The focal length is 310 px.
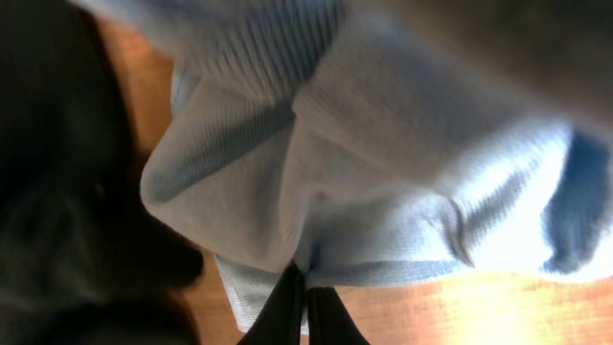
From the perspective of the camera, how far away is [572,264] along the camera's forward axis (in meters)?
0.09

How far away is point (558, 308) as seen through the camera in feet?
0.31

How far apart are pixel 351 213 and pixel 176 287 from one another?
2.76 inches

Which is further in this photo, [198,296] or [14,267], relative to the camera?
[198,296]

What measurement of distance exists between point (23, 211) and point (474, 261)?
5.10 inches

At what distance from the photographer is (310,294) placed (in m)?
0.08

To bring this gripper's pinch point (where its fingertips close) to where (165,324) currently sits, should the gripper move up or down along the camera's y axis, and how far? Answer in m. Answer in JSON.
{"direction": "down", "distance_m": 0.023}

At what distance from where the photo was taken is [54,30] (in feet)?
0.27

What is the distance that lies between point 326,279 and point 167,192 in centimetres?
5.7

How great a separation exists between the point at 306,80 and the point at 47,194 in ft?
0.27

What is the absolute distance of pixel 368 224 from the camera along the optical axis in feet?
0.29

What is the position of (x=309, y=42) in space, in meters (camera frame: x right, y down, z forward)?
(0.000, -0.032, 0.075)

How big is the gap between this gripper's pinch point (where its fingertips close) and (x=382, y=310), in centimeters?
3.0

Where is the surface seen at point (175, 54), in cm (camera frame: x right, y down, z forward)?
(-3.7, -3.4, 8.7)

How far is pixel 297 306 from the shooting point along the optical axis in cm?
7.2

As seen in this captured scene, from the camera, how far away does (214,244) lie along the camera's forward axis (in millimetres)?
102

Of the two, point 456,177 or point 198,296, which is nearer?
point 456,177

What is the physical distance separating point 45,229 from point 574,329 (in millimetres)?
161

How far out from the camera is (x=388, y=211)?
0.09 meters

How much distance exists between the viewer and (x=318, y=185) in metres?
0.09

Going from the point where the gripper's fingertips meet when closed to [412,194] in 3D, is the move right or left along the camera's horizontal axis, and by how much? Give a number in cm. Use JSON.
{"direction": "right", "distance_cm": 3.0}

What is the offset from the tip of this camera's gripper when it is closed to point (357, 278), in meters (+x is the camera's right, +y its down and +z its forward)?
(0.016, -0.001, 0.001)

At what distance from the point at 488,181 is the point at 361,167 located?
33mm

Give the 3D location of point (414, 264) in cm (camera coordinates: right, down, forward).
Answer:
(3.2, 2.8, 9.5)
